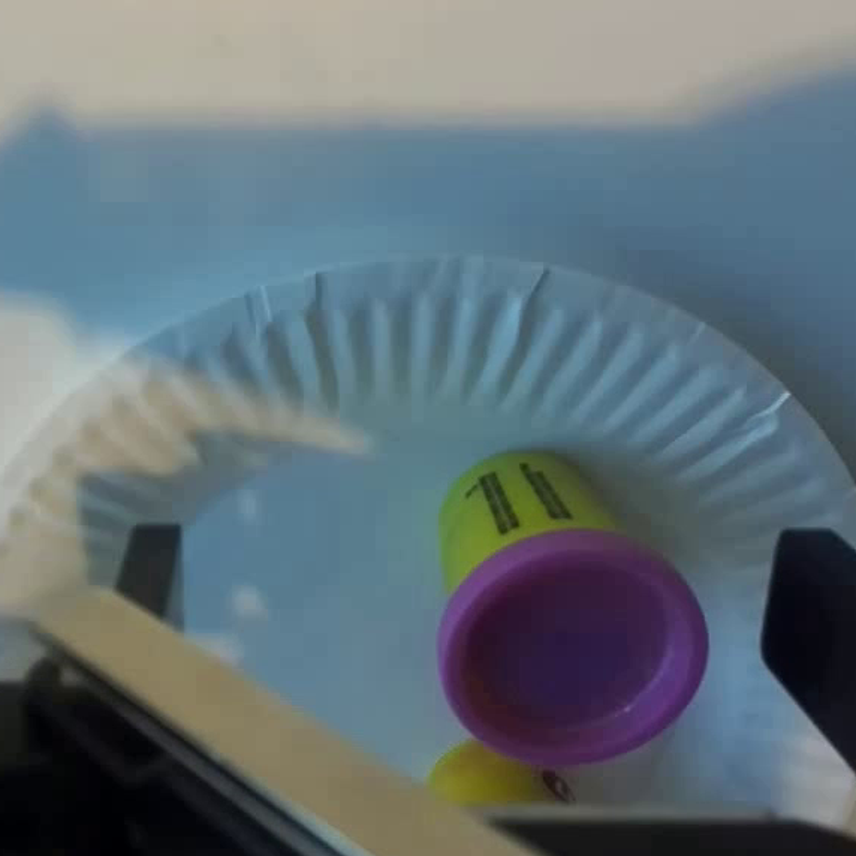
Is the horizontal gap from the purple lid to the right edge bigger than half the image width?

no

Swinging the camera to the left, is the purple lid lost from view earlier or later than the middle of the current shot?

earlier

